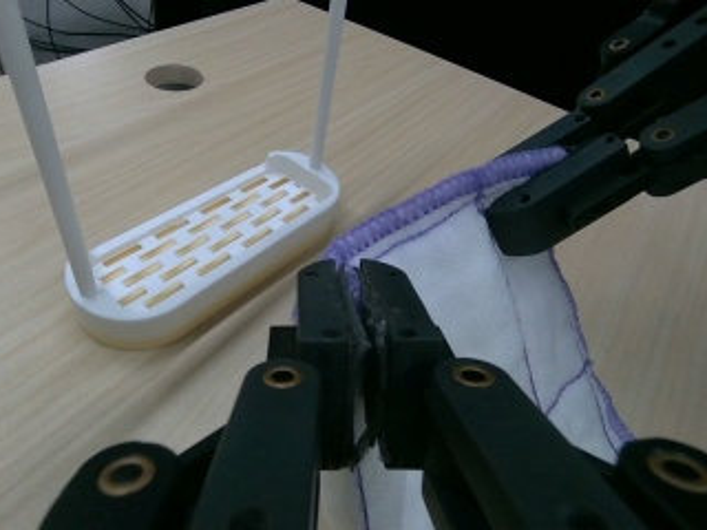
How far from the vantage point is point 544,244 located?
0.136 metres

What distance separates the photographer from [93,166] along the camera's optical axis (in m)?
0.300

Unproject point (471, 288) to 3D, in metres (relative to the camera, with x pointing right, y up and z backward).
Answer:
(0.031, -0.006, -0.131)

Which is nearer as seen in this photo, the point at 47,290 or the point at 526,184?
the point at 526,184

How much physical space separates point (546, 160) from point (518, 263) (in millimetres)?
31

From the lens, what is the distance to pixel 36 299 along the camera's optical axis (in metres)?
0.225

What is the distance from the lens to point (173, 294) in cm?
21.5

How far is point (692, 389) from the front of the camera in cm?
27.1

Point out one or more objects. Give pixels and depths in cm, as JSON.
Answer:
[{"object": "hem", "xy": [438, 199], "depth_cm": 12.5}]

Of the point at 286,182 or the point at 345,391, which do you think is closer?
the point at 345,391

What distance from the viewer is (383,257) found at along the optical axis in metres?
0.122

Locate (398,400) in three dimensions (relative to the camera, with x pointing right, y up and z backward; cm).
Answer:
(0.7, -2.1, -7.5)

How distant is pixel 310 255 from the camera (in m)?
0.283

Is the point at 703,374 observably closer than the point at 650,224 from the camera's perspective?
Yes

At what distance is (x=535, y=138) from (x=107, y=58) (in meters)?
0.393

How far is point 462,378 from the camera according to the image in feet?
0.233

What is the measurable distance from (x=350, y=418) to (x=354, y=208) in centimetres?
25.0

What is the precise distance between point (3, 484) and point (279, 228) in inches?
6.48
